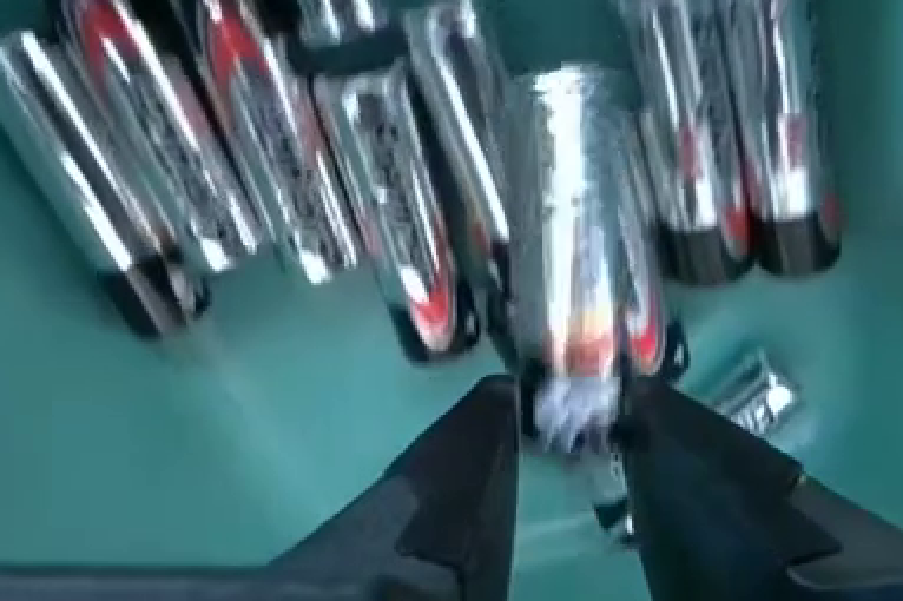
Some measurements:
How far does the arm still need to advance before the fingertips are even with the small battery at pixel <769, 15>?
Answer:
1.4 cm.
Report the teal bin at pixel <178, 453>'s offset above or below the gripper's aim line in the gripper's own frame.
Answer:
Down: 2.1 cm.
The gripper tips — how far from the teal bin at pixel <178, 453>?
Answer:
7.7 cm.
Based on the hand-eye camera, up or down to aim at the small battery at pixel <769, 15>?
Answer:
Up.
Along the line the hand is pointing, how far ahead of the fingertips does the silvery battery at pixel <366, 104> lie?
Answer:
0.9 cm.
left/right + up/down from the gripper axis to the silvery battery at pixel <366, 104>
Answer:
Left: 3.0 cm; up: 4.2 cm.
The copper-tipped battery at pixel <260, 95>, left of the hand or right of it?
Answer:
Left.
